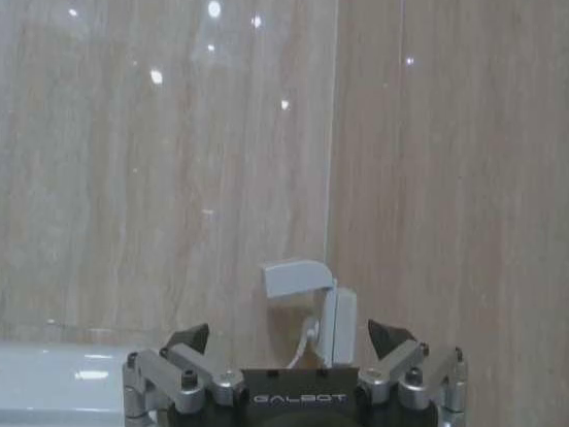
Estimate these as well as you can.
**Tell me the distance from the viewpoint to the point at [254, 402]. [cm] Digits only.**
12

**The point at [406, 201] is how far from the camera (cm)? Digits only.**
47

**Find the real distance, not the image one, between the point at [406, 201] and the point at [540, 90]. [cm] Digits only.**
20

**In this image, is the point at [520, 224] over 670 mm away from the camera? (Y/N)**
N

